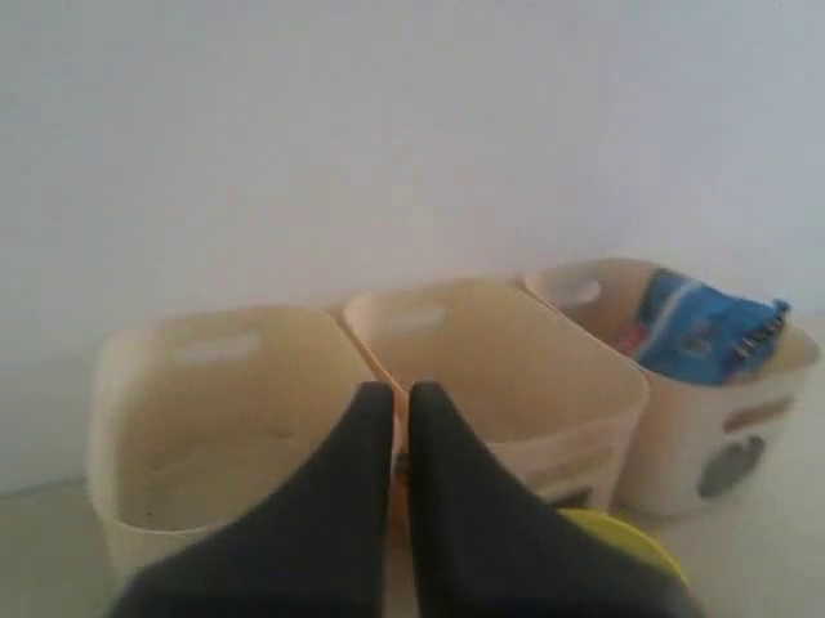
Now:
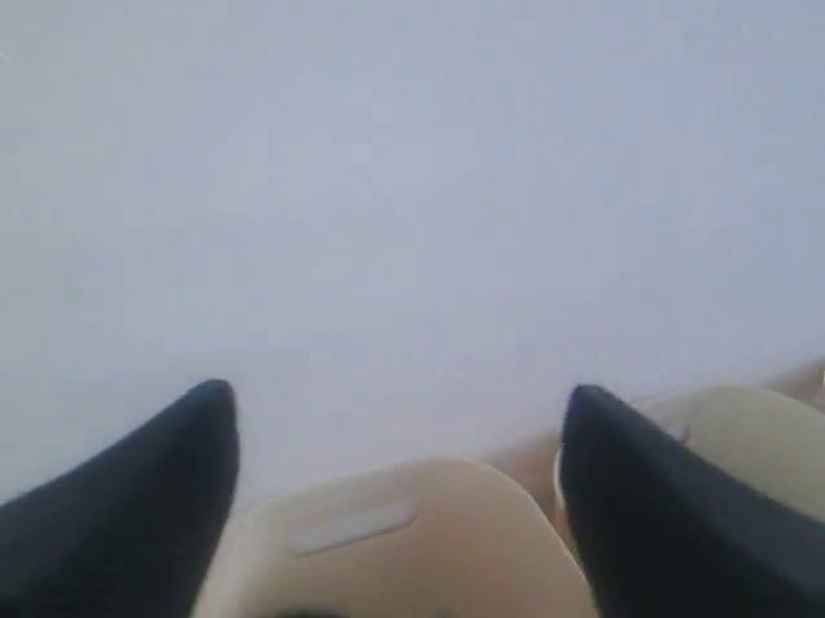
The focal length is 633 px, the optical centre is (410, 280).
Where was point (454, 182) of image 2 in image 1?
[274, 130]
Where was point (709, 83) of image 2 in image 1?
[411, 88]
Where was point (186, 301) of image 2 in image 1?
[118, 188]
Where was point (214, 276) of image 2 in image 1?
[135, 173]
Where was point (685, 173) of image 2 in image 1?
[410, 140]
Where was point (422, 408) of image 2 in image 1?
[266, 287]
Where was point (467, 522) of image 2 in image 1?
[297, 366]
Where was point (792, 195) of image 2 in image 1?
[479, 161]
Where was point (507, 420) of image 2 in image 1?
[326, 305]
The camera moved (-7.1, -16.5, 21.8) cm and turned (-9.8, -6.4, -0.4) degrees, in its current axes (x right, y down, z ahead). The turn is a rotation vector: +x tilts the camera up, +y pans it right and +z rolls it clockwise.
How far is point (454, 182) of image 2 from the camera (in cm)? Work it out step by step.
Match in image 1: (274, 130)
Lens distortion: small
With the camera's turn undone = (274, 130) rotated by (9.8, 6.4, 0.4) degrees = (343, 13)
Parallax in y = 13 − 182 = -169 px
Pixels from centre = 13 − 280 = -267 px
Depth = (focal length × move down − pixels from centre × move ahead) ÷ parallax = (633 × (-16.5) − (-267) × 21.8) ÷ (-169) = (-10444.5 − (-5820.6)) ÷ (-169) = -4623.9 ÷ (-169) = 27.4 cm
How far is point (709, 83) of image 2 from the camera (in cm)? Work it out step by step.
Match in image 1: (411, 88)
Lens distortion: small
With the camera's turn undone = (411, 88) rotated by (9.8, 6.4, 0.4) degrees = (487, -40)
Parallax in x = 487 − 709 = -222 px
Pixels from centre = 487 − 410 = 77 px
Depth = (focal length × move right − pixels from centre × move ahead) ÷ parallax = (633 × (-7.1) − 77 × 21.8) ÷ (-222) = (-4494.3 − 1678.6) ÷ (-222) = -6172.9 ÷ (-222) = 27.8 cm
